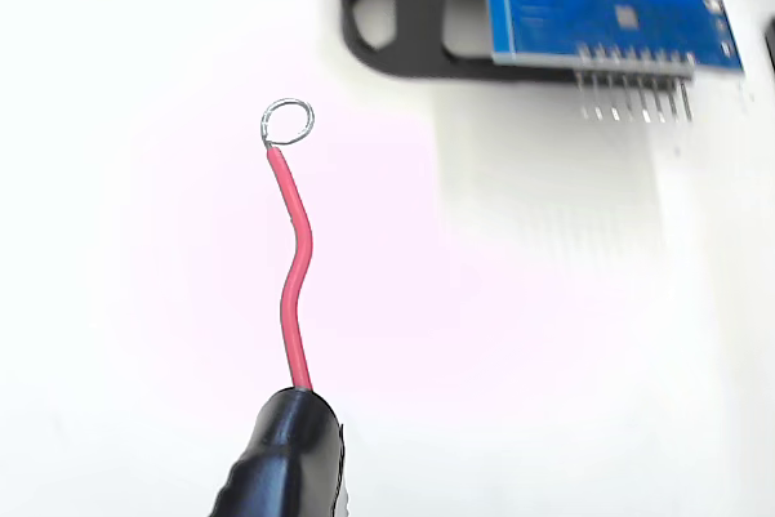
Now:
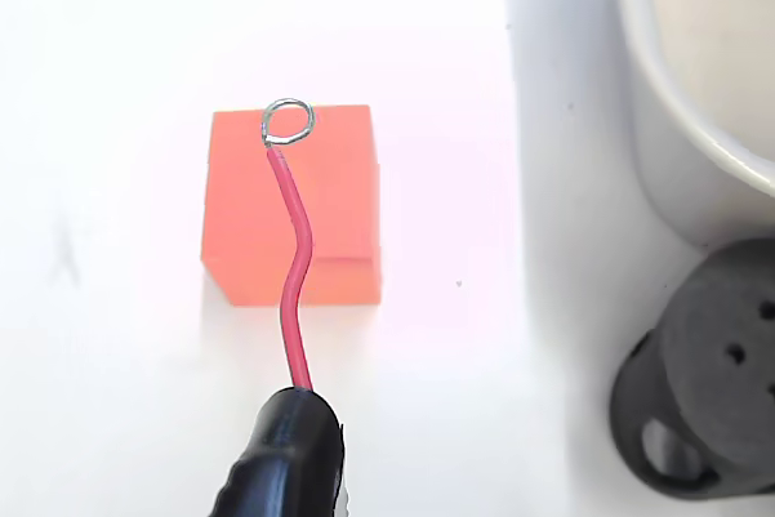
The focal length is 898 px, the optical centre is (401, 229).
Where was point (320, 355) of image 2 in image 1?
[160, 5]
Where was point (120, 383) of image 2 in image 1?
[26, 32]
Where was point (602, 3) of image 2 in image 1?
out of view
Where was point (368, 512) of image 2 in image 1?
[174, 89]
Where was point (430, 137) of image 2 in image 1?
out of view
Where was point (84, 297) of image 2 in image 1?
out of view
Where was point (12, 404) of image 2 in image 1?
out of view
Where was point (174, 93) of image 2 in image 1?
out of view
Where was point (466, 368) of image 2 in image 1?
[257, 8]
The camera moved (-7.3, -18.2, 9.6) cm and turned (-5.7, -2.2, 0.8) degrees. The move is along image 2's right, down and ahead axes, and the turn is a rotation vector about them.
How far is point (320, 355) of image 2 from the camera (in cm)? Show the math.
Match in image 1: (160, 5)
Lens distortion: too large to triangulate
Estimated depth ~ 28.5 cm
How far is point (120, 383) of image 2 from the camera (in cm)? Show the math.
Match in image 1: (26, 32)
Lens distortion: too large to triangulate
Estimated depth ~ 28.1 cm
